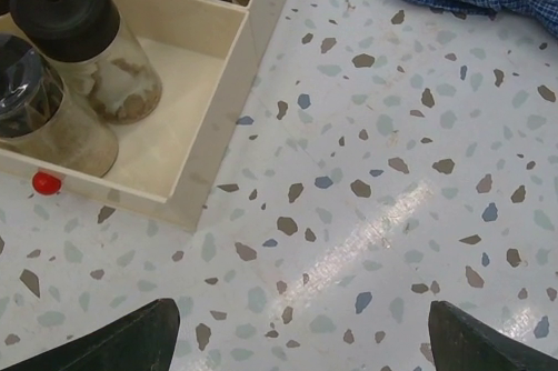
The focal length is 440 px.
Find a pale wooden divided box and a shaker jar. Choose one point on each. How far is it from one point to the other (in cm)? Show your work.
Pale wooden divided box: pixel (203, 43), depth ~ 38.4 cm
Shaker jar: pixel (19, 101), depth ~ 26.4 cm
Gap across the image ~ 12.0 cm
Depth gap = 38.4 - 26.4 = 12.0 cm
Total distance = sqrt(gap across the image**2 + depth gap**2) = sqrt(12.0**2 + 12.0**2) = 17.0 cm
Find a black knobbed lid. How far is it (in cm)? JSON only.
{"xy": [63, 8], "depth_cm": 28.0}
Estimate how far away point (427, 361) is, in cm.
33.9
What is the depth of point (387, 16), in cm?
42.4
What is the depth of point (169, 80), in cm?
39.3
